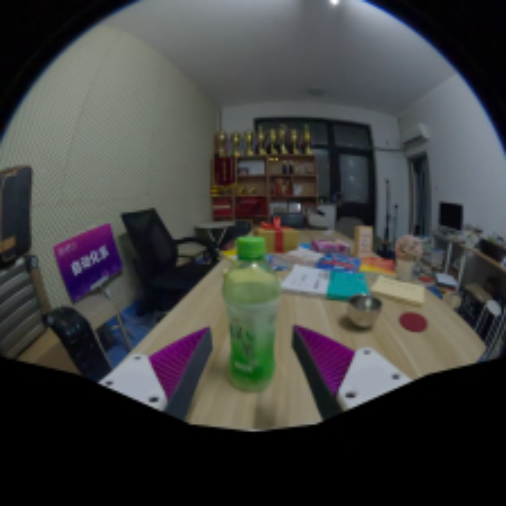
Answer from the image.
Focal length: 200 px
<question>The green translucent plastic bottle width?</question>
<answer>5 centimetres</answer>
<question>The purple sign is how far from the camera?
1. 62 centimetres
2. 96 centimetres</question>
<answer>2</answer>
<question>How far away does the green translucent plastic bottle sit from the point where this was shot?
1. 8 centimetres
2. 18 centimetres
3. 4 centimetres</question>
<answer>2</answer>
